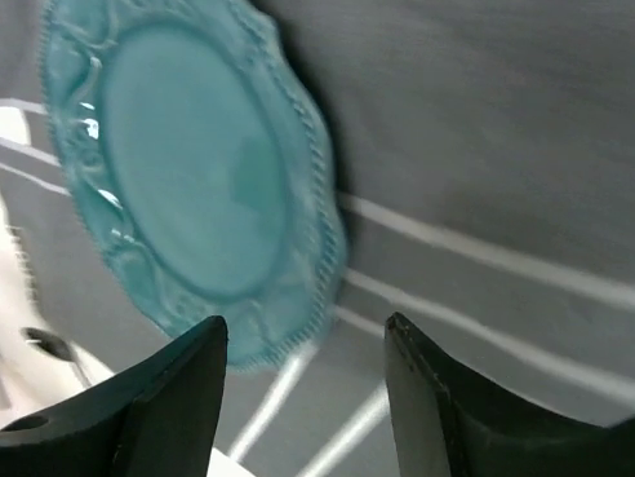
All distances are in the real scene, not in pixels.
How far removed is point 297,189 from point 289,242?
2.8 centimetres

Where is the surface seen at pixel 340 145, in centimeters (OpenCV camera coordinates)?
(0.8, -3.4, 18.8)

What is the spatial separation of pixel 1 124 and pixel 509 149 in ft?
1.230

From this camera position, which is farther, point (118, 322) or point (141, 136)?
point (118, 322)

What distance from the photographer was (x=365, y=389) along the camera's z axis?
23.5cm

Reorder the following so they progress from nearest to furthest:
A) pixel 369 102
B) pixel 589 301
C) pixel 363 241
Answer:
pixel 589 301 < pixel 369 102 < pixel 363 241

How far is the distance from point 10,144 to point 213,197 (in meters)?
0.230

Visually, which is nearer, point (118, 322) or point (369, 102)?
point (369, 102)

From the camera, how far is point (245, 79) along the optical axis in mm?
200

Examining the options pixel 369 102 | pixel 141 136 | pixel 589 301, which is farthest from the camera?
pixel 141 136

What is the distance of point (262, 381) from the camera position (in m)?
0.292

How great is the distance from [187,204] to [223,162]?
0.141 feet

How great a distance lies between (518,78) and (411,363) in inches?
3.44

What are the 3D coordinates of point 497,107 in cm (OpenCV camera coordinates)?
(5.2, -3.7, 14.7)

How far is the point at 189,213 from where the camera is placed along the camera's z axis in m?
0.265

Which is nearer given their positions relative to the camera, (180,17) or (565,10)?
(565,10)

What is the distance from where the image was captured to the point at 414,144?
0.552ft

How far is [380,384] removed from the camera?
227 millimetres

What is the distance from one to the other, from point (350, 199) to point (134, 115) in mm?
134

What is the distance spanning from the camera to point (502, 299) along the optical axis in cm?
16.9

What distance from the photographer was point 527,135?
144 millimetres

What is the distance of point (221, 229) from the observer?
0.827 ft

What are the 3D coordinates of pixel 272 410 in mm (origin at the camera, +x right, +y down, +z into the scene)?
(-26, 101, 297)
